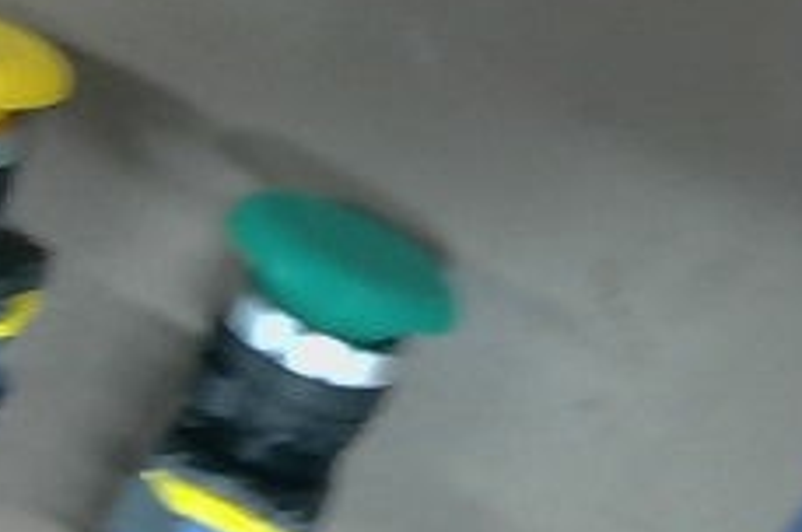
Guess the length of the green button. Use a full sentence.
Answer: Tip to tip, the green button measures about 3.8 cm.
How far from the camera would you say the green button is? Use a full sentence.
Answer: The green button has a depth from the camera of 24.5 cm.
